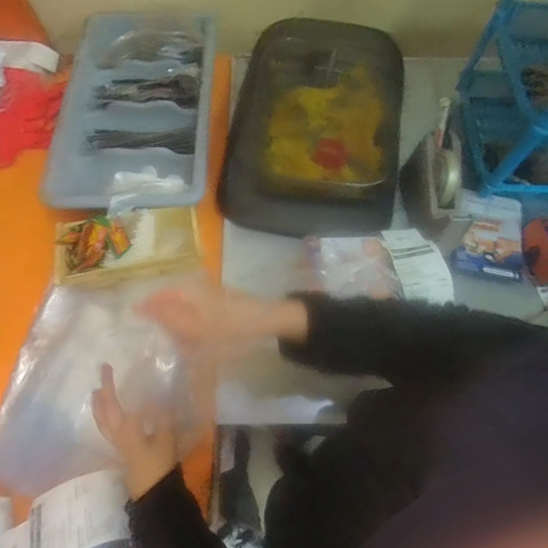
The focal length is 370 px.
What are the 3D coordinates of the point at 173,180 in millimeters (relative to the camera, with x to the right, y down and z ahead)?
(-194, -180, 720)

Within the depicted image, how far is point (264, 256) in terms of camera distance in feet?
2.10

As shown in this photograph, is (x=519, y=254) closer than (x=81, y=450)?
No

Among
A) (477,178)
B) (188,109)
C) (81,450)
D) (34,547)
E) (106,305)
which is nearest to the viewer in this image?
(34,547)

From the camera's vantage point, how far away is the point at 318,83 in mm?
606

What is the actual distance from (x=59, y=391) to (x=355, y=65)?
2.568 ft

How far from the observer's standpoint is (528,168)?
724mm

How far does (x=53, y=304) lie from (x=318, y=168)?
0.53 metres

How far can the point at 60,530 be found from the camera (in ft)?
1.40

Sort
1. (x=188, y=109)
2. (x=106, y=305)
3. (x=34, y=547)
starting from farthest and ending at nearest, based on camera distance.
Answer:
(x=188, y=109), (x=106, y=305), (x=34, y=547)

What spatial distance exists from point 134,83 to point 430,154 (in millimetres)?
622

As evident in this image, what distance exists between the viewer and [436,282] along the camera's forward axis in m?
0.51

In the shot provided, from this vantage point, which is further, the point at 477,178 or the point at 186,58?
the point at 186,58

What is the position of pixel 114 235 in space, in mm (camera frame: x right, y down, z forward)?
(-259, -62, 610)

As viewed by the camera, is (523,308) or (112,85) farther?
(112,85)

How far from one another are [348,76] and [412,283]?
0.48 m

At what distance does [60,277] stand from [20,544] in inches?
14.16

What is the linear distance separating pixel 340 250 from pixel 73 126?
22.03 inches

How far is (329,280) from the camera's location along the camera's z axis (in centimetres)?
52.9

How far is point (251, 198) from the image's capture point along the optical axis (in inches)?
27.66

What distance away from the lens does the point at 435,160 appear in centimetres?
60.4

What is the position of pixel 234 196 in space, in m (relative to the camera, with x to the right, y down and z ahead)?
(-0.075, -0.146, 0.703)

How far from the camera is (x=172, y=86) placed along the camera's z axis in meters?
0.75
